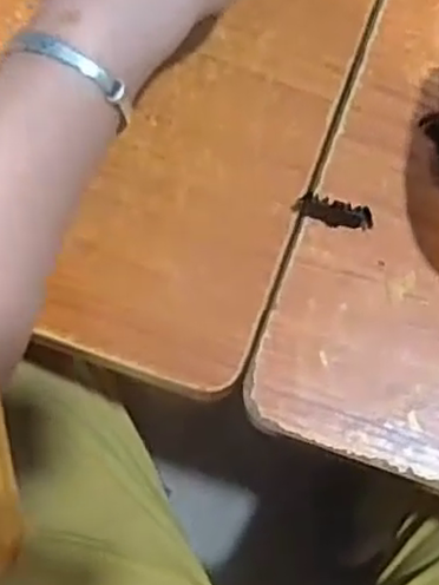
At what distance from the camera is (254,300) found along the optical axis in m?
0.379

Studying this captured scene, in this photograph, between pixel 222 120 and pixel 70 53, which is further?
pixel 222 120

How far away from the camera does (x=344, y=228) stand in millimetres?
386

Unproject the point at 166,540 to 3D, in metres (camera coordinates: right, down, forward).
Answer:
(-0.035, 0.163, 0.503)

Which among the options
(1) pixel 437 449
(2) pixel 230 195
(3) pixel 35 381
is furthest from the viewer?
(3) pixel 35 381

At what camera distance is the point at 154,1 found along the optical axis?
0.323 m

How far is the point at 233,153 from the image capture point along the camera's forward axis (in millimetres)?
401

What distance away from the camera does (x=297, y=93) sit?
0.407 meters

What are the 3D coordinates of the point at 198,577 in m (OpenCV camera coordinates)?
(-0.014, 0.187, 0.497)

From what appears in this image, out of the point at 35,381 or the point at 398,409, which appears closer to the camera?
the point at 398,409

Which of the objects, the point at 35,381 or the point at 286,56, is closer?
the point at 286,56

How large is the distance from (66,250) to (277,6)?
0.163 m

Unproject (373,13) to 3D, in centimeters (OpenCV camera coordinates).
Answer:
(8.0, -13.9, 42.0)

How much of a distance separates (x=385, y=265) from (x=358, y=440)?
86mm

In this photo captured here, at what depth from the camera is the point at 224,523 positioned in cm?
90.4

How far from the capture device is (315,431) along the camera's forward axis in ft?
1.184

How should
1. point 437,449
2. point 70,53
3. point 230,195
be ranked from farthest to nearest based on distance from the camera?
point 230,195, point 437,449, point 70,53

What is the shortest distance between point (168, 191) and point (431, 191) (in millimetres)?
130

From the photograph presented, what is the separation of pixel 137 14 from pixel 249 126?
3.87 inches

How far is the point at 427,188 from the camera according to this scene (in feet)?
1.298

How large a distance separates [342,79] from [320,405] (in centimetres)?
16.5

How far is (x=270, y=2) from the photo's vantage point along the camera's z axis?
42.0 centimetres
